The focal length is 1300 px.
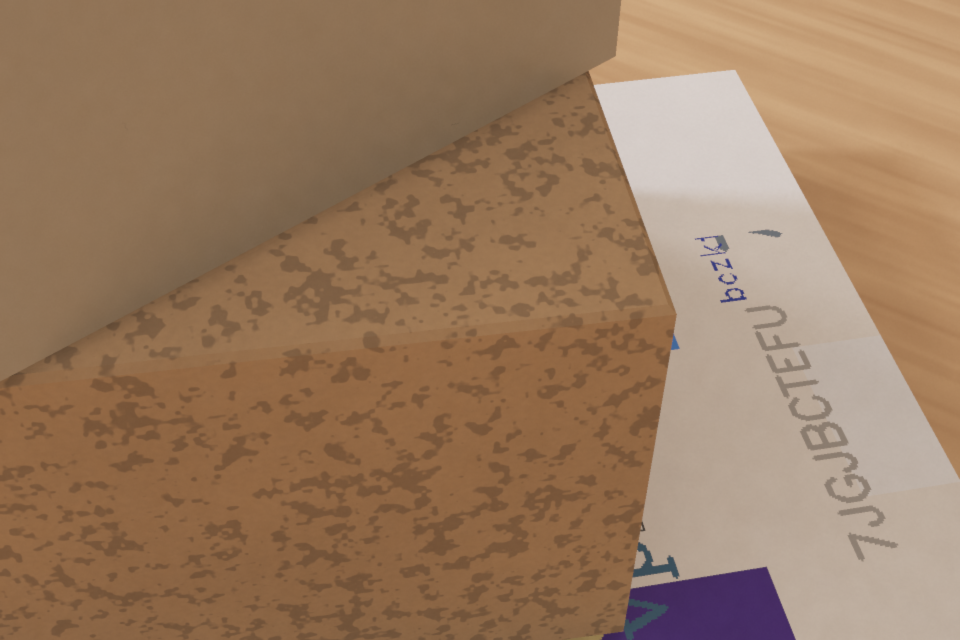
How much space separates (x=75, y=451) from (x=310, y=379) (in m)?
0.03

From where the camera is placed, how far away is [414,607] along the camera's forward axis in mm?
165

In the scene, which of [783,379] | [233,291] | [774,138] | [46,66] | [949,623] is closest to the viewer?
[46,66]

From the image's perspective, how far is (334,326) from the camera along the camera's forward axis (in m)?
0.13

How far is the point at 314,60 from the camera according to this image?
12.7 centimetres

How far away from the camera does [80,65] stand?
10.9 cm

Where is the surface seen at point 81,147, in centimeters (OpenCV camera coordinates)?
(-3.5, -1.5, 11.4)

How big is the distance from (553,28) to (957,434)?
0.12m

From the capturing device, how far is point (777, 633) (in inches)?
7.03

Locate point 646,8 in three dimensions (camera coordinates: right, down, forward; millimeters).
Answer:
(41, -76, 319)

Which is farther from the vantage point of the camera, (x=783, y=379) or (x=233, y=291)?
(x=783, y=379)

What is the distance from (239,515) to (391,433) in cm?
2.1

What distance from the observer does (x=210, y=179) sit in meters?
0.13

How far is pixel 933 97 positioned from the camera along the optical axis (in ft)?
0.97

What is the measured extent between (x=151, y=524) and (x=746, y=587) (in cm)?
8.5

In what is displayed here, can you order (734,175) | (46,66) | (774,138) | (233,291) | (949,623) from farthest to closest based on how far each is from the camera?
(774,138), (734,175), (949,623), (233,291), (46,66)

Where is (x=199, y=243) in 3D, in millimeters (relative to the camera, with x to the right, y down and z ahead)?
(-28, -8, 131)

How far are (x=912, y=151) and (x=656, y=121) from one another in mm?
63

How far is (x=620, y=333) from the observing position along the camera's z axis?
0.13 meters

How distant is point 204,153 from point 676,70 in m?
0.20

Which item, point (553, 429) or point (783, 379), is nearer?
point (553, 429)

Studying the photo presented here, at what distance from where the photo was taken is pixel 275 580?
0.511 ft
